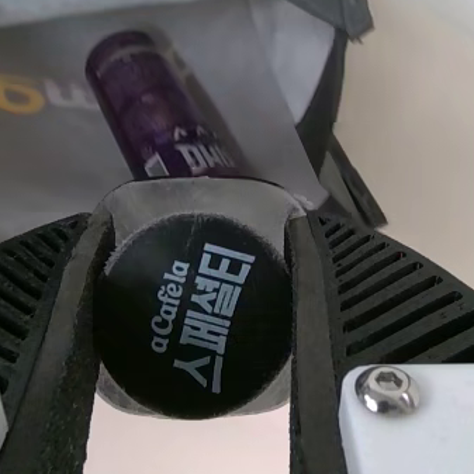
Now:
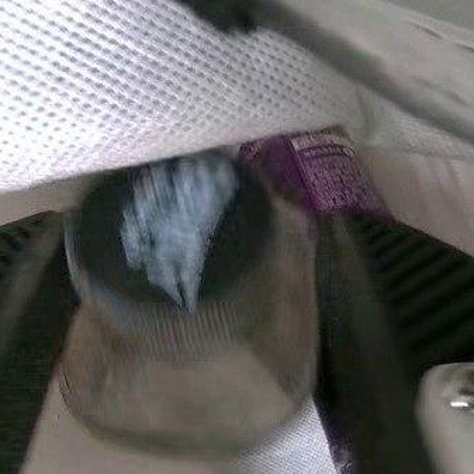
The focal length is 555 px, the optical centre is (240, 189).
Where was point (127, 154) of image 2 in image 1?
[87, 6]
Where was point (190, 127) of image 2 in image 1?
out of view
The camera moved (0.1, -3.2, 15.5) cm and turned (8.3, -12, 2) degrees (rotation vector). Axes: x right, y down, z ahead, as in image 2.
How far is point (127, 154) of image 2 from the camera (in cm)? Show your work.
In image 1: (87, 6)
Lens distortion: small
With the camera's turn undone = (87, 6) rotated by (-8.3, 12, -2) degrees = (206, 100)
Disparity in x = 206 - 127 = 79 px
Pixels from centre = 206 - 240 = -34 px
Depth = (focal length · move right - pixels from centre · move ahead) / disparity = (555 · 0.1 - (-34) · 15.5) / 79 = (55.5 - (-527)) / 79 = 582.5 / 79 = 7.4 cm
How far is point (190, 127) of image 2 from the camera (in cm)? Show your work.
In image 1: out of view, so can't triangulate
Depth by eye ≈ 7.4 cm
